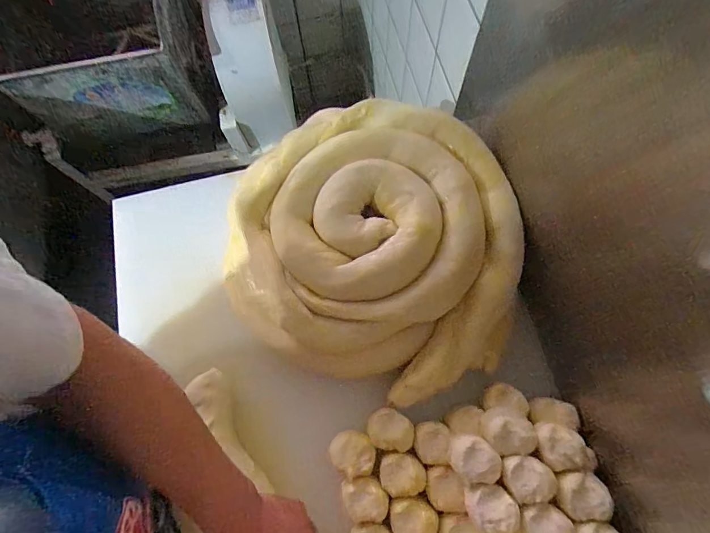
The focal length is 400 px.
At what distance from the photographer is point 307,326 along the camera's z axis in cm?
50.9

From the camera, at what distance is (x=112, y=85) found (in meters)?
0.895

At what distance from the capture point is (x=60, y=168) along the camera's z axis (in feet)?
3.622

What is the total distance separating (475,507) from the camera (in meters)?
0.453

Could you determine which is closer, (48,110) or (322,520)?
(322,520)

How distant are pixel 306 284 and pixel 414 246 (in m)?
0.146

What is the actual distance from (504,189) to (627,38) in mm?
301

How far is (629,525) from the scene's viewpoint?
0.470 meters

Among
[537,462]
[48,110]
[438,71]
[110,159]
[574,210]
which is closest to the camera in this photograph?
[537,462]

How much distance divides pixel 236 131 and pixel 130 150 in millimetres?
312

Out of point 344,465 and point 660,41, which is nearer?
point 344,465

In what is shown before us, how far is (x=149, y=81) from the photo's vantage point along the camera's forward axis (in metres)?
0.902

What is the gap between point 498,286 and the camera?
1.706 feet

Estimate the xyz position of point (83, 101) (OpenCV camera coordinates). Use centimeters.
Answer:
(-63.7, -38.7, 93.2)

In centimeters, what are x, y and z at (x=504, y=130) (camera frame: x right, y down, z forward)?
(25.8, -23.4, 68.4)

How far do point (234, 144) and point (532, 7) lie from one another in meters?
0.846

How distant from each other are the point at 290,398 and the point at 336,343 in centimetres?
14.4

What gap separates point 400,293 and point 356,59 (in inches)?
49.80

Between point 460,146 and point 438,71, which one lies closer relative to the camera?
point 460,146

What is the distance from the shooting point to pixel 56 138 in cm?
104.8

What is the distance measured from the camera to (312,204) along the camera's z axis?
527 millimetres

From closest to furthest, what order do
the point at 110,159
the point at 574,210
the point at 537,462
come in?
1. the point at 537,462
2. the point at 574,210
3. the point at 110,159

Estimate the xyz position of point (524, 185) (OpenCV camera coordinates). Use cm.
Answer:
(31.2, -14.9, 72.8)
